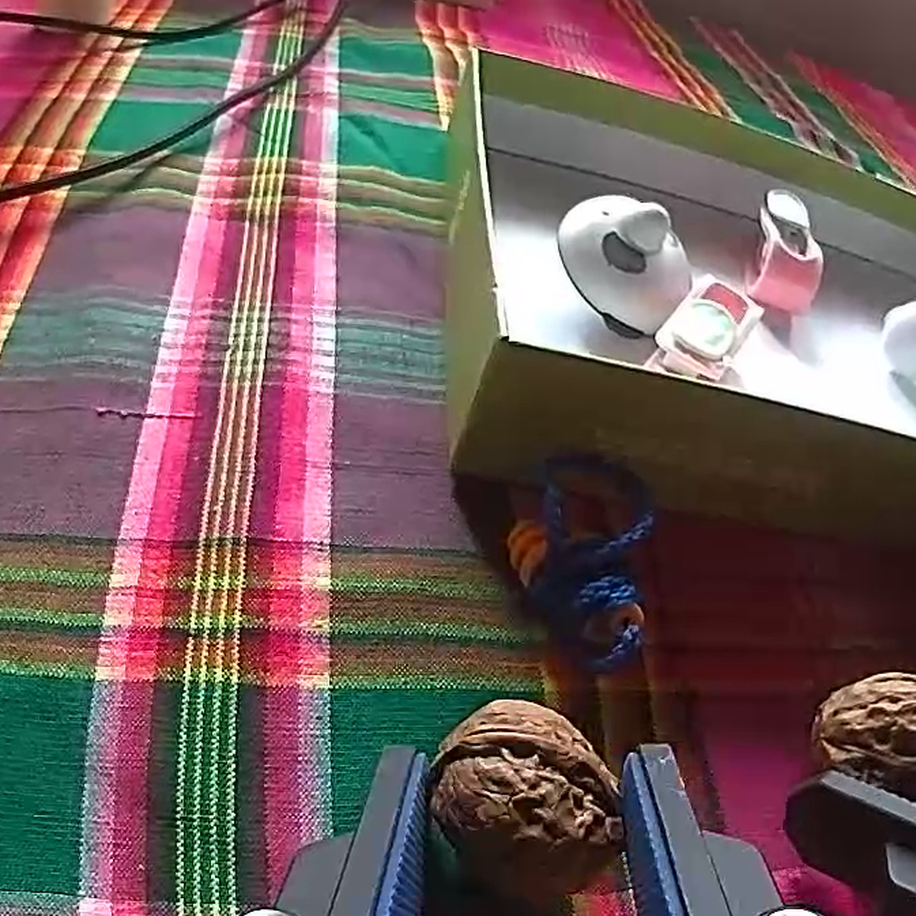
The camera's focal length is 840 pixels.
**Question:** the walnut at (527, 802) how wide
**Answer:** About 2.3 cm

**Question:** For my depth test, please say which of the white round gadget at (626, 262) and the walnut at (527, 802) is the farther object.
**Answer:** The white round gadget

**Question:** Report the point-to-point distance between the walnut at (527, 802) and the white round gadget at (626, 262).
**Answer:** About 14.1 cm

